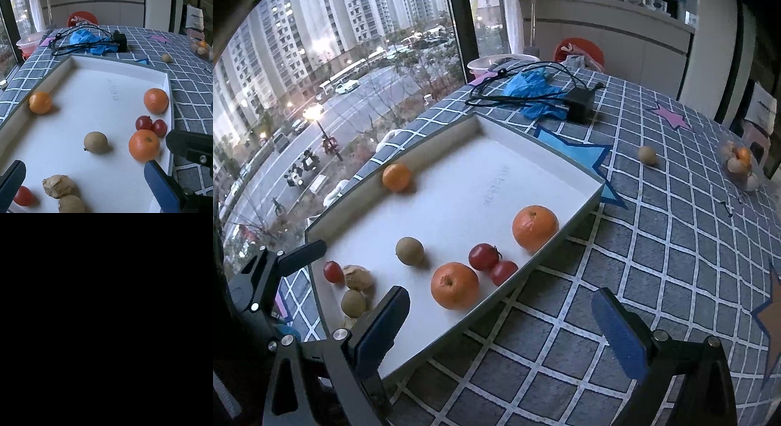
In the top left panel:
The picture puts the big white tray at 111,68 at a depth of 0.282 m.
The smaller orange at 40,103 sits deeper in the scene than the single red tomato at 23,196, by 0.084 m.
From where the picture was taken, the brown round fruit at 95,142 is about 0.152 m away.
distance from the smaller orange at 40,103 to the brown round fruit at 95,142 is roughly 0.101 m
